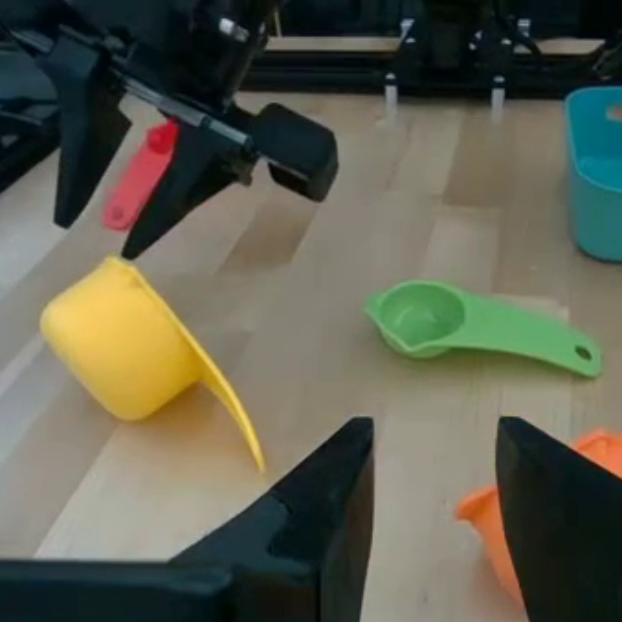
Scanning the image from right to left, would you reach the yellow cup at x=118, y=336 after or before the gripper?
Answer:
After.
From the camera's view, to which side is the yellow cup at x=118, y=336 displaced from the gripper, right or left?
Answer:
Left.
